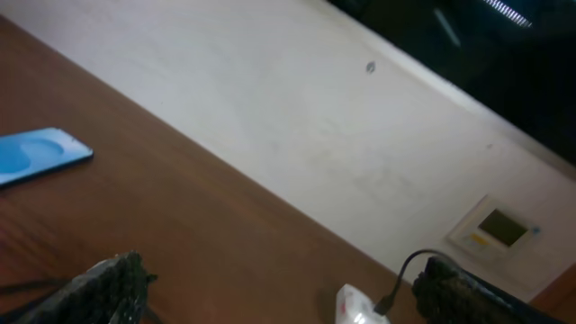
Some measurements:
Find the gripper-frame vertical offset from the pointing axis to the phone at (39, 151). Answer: down: 7.3cm
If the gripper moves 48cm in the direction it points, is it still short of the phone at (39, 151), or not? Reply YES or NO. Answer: NO
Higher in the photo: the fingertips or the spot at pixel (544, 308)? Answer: the fingertips
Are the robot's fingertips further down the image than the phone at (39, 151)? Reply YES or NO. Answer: YES
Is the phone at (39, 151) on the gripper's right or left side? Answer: left
